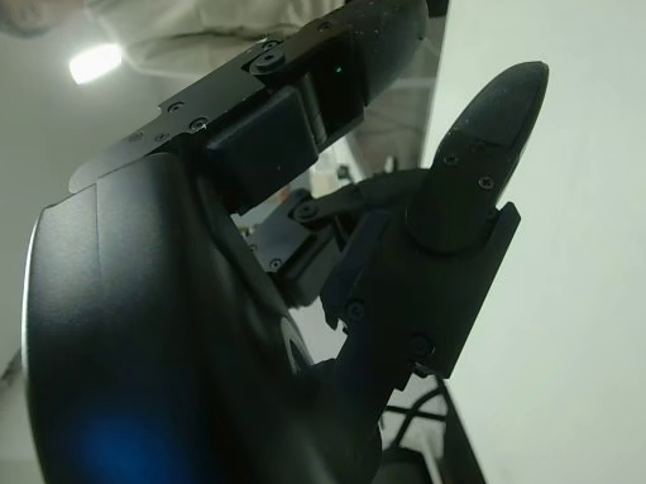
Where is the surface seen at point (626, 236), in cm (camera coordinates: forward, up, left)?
(26.9, 0.3, -21.4)

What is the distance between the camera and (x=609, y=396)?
0.295 metres

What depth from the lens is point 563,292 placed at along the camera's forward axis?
1.110ft

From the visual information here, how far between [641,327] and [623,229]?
0.070 m

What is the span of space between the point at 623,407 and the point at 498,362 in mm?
179

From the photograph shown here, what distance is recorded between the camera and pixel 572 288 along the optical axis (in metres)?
0.327

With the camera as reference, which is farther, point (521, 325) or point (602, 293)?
point (521, 325)

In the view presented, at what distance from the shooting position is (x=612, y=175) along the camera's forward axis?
27.7 cm

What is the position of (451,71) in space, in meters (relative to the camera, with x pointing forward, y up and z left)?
(0.519, 0.230, -0.174)

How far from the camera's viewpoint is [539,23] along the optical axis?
0.342m

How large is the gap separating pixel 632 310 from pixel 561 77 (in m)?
0.193

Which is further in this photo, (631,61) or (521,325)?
(521,325)

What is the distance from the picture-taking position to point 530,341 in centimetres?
39.4

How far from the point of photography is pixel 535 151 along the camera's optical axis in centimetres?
36.1

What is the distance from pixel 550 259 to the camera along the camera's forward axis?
350 mm

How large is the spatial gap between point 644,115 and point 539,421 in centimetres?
30.4

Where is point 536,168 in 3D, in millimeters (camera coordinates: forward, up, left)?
(360, 69, -201)

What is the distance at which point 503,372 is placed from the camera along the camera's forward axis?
45.1 cm

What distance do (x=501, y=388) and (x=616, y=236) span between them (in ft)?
0.853

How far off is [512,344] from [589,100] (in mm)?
261
